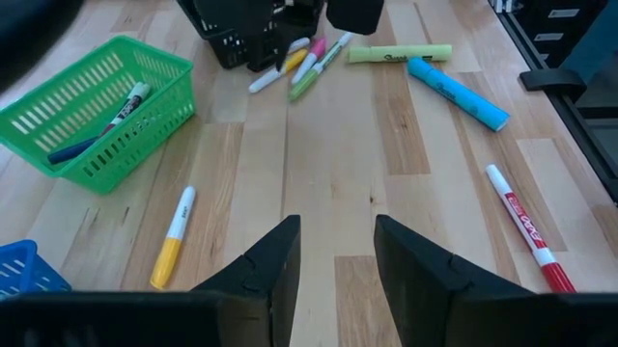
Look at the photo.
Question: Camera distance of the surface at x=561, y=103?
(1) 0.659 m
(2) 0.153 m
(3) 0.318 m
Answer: (3)

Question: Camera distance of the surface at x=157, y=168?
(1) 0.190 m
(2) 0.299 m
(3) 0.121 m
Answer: (2)

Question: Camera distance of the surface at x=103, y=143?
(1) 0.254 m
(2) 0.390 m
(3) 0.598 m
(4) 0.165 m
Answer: (1)

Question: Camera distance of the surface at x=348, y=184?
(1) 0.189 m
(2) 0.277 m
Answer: (2)

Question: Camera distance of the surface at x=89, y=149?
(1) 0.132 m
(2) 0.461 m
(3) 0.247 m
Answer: (3)

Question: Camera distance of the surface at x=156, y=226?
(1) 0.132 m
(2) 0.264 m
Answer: (2)

